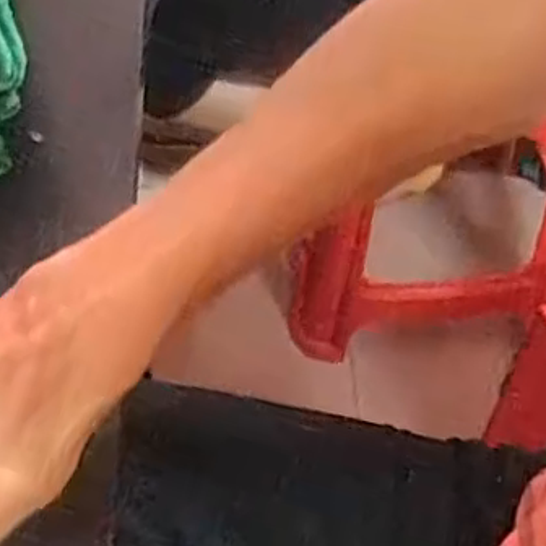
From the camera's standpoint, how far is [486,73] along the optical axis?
0.948 ft

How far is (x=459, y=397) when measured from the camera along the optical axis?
1.263 metres

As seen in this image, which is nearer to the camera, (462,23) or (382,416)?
(462,23)

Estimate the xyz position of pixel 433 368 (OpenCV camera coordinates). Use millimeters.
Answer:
(210, 126, 1243)

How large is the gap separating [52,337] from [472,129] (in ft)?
0.486

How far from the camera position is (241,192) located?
26.1cm

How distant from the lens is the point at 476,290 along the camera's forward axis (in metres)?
1.123

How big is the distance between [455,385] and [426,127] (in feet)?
3.299

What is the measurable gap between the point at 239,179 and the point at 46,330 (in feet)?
0.227

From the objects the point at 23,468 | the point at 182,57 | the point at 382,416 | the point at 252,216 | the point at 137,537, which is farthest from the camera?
the point at 382,416

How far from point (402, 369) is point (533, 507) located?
2.674 feet

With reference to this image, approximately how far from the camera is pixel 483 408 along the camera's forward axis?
126.5 cm

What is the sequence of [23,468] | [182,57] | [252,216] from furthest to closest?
1. [182,57]
2. [252,216]
3. [23,468]

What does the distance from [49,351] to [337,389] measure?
3.411ft

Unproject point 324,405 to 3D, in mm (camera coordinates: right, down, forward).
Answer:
(68, 179, 1261)

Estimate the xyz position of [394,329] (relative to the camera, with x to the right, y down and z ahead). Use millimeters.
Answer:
(156, 73, 1215)

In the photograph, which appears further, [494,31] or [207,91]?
[207,91]

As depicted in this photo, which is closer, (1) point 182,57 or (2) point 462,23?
(2) point 462,23

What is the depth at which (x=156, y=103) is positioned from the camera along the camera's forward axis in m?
0.914

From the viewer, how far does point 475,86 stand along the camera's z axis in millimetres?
290

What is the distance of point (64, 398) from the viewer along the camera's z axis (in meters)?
0.239

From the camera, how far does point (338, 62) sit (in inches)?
11.30
